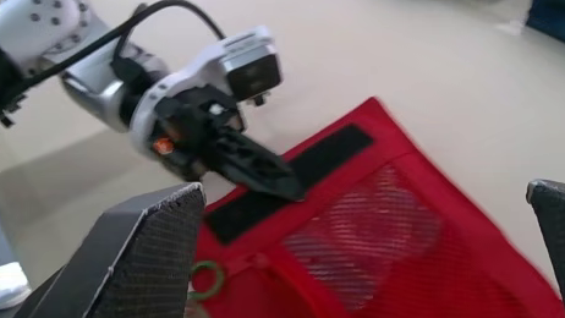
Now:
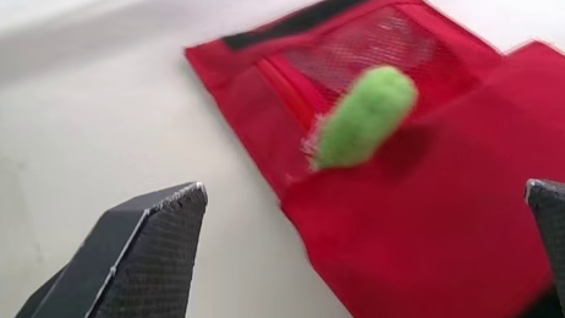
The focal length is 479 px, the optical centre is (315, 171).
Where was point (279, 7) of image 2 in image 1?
hidden
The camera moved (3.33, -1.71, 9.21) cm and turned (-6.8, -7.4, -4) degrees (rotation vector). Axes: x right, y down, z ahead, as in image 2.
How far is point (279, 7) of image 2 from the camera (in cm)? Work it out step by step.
In image 1: hidden, so can't triangulate
Estimated depth ≈ 37.6 cm
